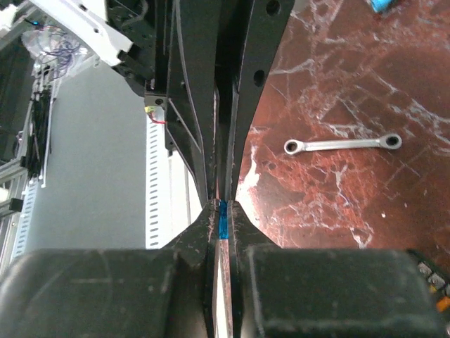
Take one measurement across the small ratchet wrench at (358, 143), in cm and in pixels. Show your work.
True size ≈ 13.8 cm
Edges: (284, 147), (401, 141)
Size in the image = √((401 - 284)² + (147 - 141)²) = 117 px
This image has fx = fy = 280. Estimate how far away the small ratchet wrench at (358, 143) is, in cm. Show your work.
Depth = focal length · true size / size in the image = 280 · 13.8 / 117 = 33.0 cm
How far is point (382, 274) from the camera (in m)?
0.032
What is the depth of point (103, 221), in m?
0.502
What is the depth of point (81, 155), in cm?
60.4
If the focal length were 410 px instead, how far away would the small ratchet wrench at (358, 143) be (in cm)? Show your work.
Depth = focal length · true size / size in the image = 410 · 13.8 / 117 = 48.4 cm
